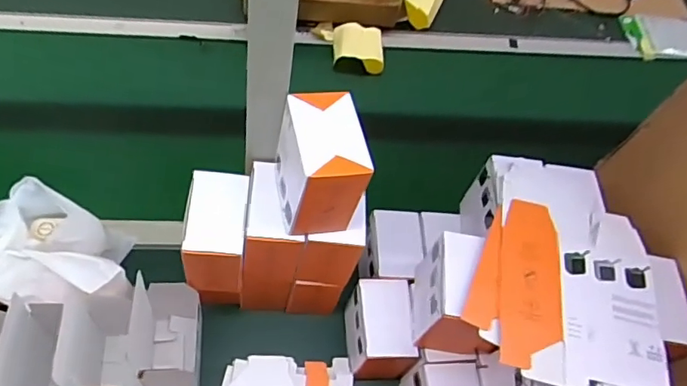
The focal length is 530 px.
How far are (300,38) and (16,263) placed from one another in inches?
26.23

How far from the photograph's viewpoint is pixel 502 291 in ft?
1.776

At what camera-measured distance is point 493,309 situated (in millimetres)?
534

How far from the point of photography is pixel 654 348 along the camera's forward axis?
1.744ft

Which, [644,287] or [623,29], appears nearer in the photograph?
[644,287]

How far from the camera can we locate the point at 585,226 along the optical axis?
1.970 feet

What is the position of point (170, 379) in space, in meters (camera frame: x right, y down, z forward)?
(-0.212, 0.229, 0.626)

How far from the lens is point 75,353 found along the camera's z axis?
0.553 metres

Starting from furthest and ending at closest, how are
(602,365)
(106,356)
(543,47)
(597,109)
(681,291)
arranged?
(543,47)
(597,109)
(106,356)
(681,291)
(602,365)

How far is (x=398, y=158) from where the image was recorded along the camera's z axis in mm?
1037

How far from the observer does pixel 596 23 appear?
1164mm

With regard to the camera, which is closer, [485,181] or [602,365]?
[602,365]

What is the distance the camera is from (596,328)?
530 mm

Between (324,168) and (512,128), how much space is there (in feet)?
1.807

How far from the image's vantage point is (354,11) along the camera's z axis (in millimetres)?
1019

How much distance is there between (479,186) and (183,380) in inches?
17.07

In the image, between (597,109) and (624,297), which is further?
(597,109)

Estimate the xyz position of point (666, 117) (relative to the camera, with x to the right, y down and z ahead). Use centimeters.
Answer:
(35.8, -8.4, 63.6)

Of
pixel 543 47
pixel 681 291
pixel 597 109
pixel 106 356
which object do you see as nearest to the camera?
pixel 681 291

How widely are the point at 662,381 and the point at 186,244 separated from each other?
46.8 centimetres

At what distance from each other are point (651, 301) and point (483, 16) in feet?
2.431

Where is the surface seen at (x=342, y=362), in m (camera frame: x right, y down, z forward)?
(-0.004, 0.223, 0.698)

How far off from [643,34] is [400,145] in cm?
55.4
